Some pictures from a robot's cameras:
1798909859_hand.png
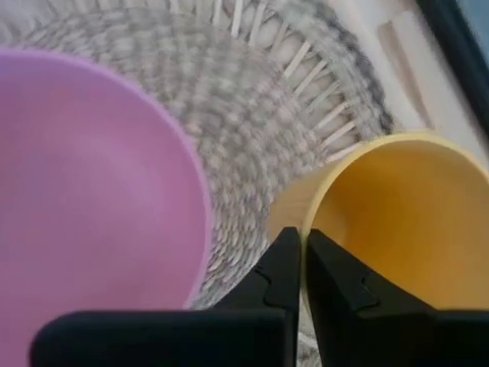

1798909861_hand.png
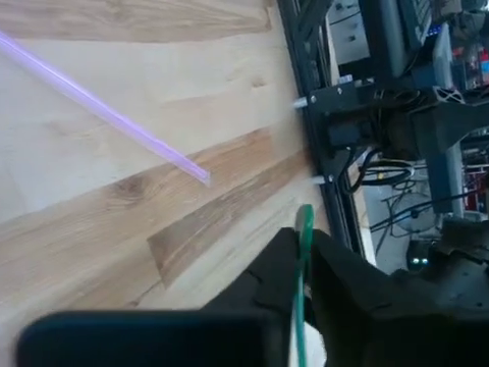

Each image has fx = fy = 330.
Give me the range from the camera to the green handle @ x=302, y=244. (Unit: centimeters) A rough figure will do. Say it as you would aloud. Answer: ten centimetres
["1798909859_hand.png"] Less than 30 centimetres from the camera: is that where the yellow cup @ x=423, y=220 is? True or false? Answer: true
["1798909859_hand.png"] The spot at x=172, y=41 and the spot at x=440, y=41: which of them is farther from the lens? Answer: the spot at x=440, y=41
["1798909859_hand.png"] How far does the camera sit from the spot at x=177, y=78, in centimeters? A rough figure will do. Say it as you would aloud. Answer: twenty-three centimetres
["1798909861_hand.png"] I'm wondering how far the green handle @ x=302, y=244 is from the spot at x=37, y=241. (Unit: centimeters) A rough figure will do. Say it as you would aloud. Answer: fifteen centimetres
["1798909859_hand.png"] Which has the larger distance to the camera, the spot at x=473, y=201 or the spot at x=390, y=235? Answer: the spot at x=390, y=235
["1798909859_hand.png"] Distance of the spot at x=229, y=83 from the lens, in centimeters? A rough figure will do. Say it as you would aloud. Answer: twenty-three centimetres
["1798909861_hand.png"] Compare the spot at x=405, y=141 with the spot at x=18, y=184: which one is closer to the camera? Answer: the spot at x=18, y=184
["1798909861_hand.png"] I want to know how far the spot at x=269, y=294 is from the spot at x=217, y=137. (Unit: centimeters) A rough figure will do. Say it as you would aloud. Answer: twenty-six centimetres
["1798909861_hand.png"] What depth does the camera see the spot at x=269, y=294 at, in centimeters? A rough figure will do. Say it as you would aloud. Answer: six centimetres
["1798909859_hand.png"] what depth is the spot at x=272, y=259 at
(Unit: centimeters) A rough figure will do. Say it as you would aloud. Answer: eight centimetres
